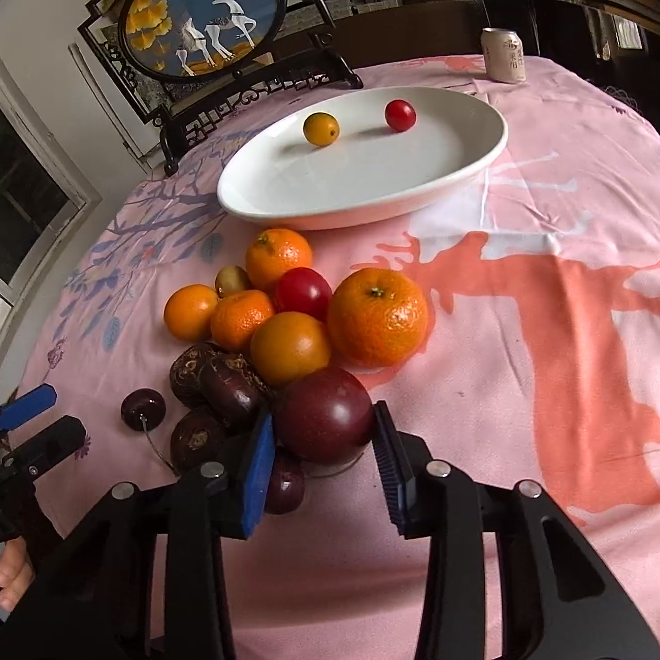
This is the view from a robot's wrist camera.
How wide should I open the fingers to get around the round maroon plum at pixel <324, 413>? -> Approximately 3.6 cm.
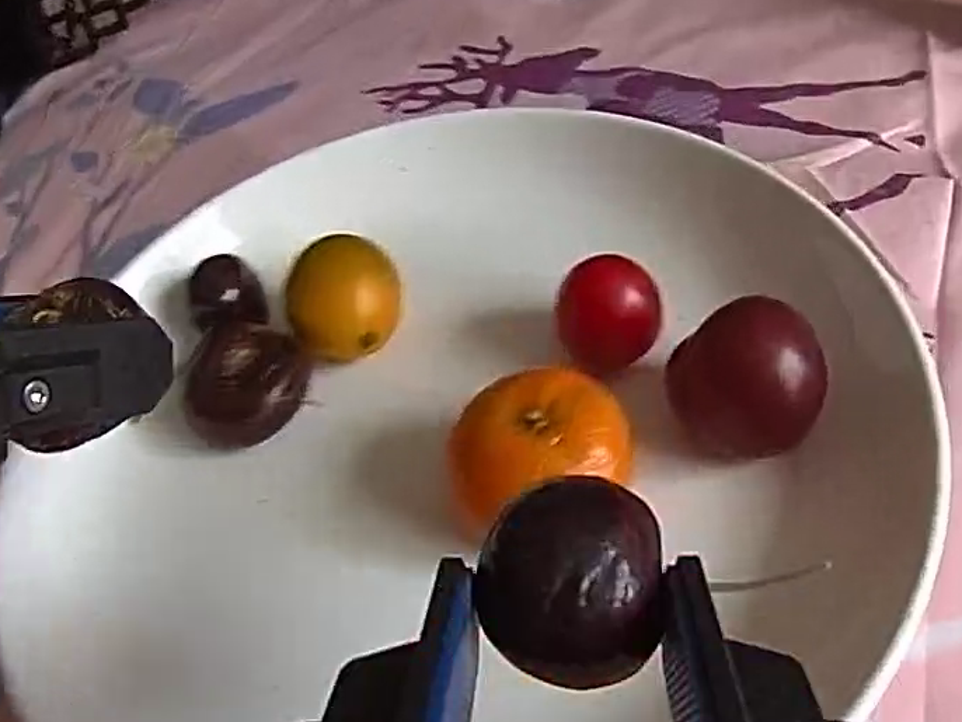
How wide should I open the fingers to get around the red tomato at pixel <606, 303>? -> Approximately 3.0 cm.
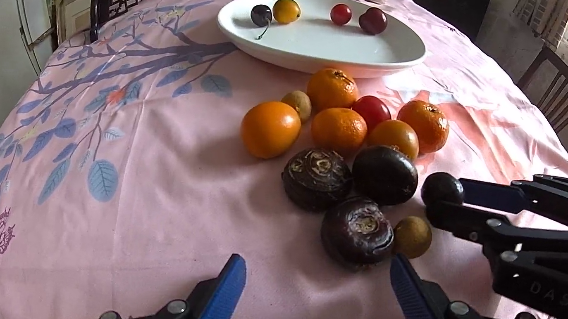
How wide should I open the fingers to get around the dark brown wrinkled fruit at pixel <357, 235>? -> Approximately 3.7 cm.
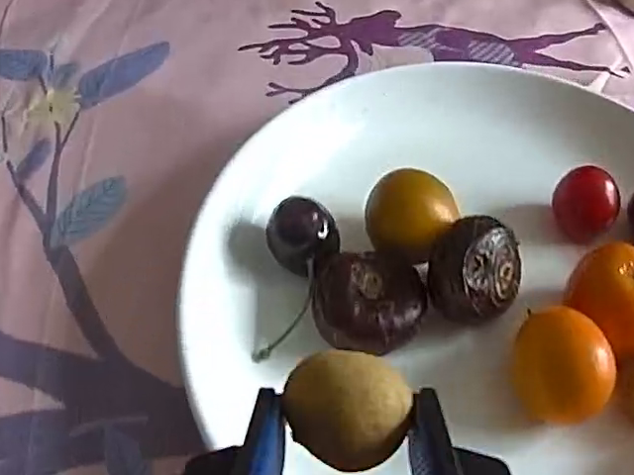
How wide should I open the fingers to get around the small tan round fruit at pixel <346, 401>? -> Approximately 2.5 cm.
